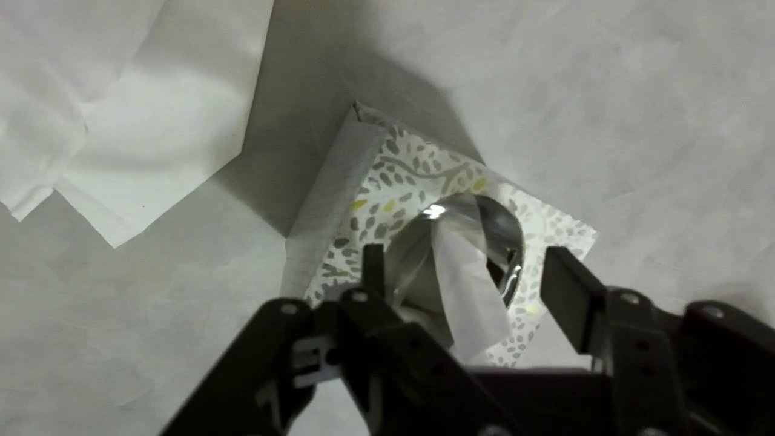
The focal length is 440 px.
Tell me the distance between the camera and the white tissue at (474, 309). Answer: 6.1 in
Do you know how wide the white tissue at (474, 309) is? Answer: 0.8 in
